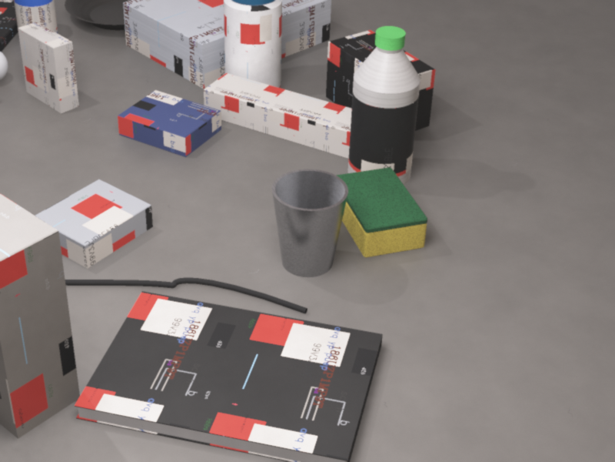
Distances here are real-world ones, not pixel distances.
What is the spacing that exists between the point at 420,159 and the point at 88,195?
0.376 m

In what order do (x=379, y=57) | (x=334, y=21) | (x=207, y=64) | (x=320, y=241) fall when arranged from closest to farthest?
(x=320, y=241), (x=379, y=57), (x=207, y=64), (x=334, y=21)

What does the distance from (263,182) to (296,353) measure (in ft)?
0.956

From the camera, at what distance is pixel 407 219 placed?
1032mm

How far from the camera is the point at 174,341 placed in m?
0.909

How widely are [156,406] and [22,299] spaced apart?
0.145 m

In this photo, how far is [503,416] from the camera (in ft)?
2.847

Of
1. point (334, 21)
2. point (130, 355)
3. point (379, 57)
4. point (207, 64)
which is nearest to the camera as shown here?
point (130, 355)

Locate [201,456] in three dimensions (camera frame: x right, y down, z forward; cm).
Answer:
(-8.2, 17.5, 82.2)

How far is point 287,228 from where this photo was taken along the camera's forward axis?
0.978m

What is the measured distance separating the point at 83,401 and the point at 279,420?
158 millimetres

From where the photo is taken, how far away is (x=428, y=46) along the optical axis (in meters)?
1.435

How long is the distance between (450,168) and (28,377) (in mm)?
556

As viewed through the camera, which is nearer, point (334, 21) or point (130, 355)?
point (130, 355)

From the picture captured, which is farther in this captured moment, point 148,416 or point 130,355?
point 130,355

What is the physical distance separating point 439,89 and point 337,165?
0.229 metres

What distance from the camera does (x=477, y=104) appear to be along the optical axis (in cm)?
130.5

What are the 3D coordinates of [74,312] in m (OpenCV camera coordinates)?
(-0.211, 0.074, 0.959)

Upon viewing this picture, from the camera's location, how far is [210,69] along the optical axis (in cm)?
130.8

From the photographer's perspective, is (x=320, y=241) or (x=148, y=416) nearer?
(x=148, y=416)

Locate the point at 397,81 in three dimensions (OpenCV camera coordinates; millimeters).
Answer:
(91, -152, 1073)

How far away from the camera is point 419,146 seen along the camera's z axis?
1.218 meters

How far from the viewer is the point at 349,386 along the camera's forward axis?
87.1cm
